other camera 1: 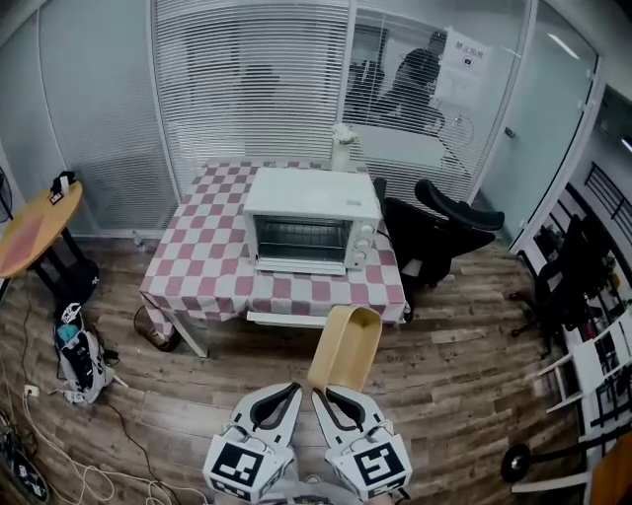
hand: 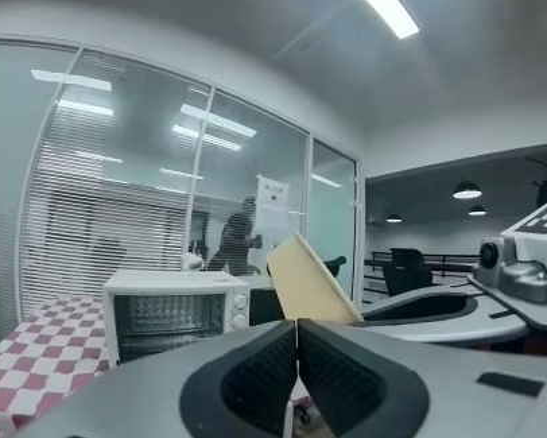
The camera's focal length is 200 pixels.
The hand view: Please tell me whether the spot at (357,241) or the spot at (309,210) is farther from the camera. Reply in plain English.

Looks like the spot at (357,241).

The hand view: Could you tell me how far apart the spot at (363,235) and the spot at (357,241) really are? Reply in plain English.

It comes to 0.4 ft.

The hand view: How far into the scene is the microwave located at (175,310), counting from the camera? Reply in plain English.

It's 2.4 ft away.

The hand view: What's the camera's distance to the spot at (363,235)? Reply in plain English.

8.0 ft or so.

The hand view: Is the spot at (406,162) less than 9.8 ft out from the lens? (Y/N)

Y

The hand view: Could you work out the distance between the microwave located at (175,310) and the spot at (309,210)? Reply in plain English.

Somewhere around 4.9 ft.

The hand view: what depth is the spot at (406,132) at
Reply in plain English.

The camera is 7.0 ft from the spot at (406,132).

